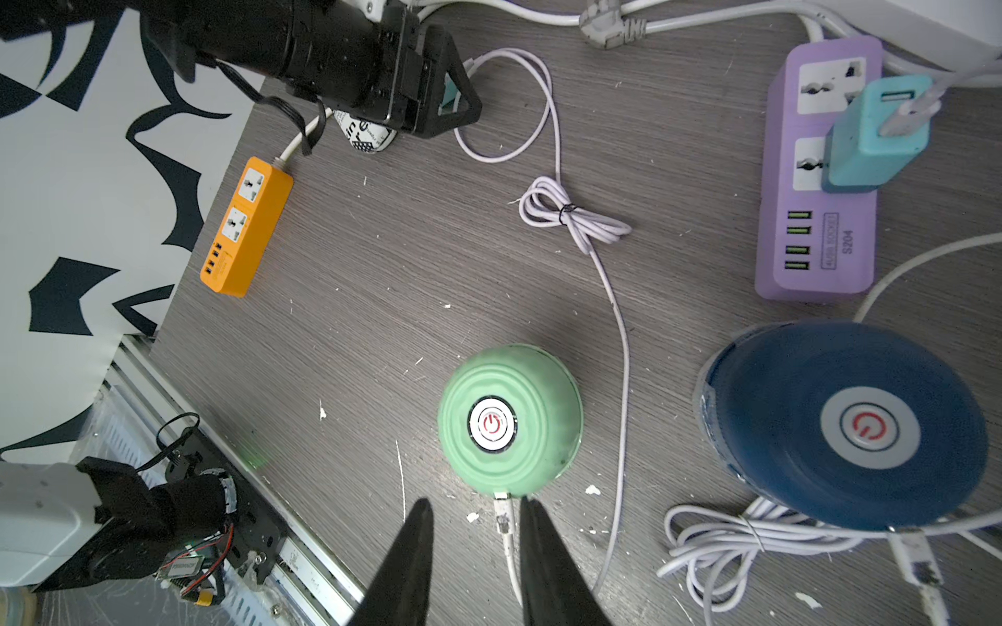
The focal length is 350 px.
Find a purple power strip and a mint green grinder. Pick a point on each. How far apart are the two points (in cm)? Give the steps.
Purple power strip: pixel (815, 227), depth ~ 21.9 cm
Mint green grinder: pixel (509, 411), depth ~ 19.3 cm
Offset across the image ~ 21.9 cm
Depth offset = 21.9 - 19.3 = 2.6 cm
Distance = sqrt(offset across the image**2 + depth offset**2) = sqrt(21.9**2 + 2.6**2) = 22.1 cm
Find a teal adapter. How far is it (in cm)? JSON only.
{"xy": [868, 157], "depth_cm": 18.4}
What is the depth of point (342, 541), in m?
0.352
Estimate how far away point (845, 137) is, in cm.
19.6
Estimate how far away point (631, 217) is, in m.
0.291
